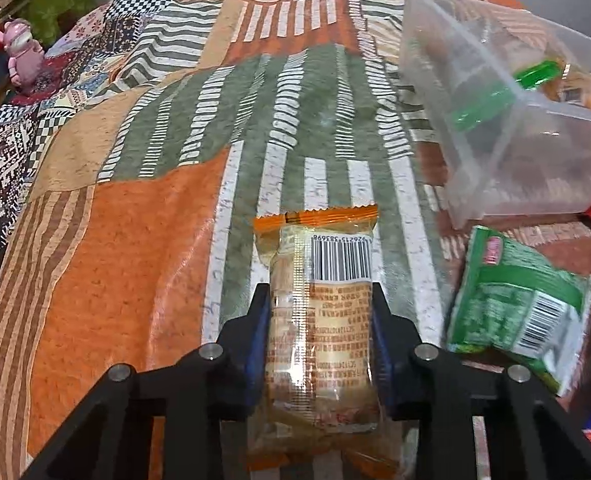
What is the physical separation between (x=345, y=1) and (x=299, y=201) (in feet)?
1.324

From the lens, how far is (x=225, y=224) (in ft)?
0.452

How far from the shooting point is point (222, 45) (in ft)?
1.162

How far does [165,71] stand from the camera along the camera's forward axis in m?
0.319

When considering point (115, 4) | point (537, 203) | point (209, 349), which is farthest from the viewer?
point (115, 4)

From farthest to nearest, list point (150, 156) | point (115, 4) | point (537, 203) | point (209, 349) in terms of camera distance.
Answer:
1. point (115, 4)
2. point (150, 156)
3. point (537, 203)
4. point (209, 349)

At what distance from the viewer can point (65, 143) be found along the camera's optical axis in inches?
8.51

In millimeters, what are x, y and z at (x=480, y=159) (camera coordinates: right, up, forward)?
(76, 32, 110)

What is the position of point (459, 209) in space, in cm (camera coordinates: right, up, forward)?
(7.7, 1.3, 13.3)

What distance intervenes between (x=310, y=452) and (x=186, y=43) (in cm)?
44.2

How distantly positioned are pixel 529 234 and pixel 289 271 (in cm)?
12.1

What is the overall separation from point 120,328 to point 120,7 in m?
0.921

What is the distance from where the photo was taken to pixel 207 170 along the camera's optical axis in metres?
0.158

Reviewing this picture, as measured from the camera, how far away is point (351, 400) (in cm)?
8.5

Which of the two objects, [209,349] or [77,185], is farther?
[77,185]

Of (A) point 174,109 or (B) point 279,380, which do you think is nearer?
(B) point 279,380

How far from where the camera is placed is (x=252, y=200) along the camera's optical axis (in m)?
0.146

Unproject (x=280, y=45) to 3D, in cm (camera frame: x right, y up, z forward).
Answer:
(-2.4, 24.9, 34.7)

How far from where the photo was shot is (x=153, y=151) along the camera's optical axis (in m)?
0.189

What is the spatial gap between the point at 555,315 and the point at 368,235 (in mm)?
81

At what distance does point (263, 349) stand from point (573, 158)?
146 millimetres

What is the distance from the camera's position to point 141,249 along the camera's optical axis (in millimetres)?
155

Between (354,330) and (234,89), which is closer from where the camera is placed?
(354,330)
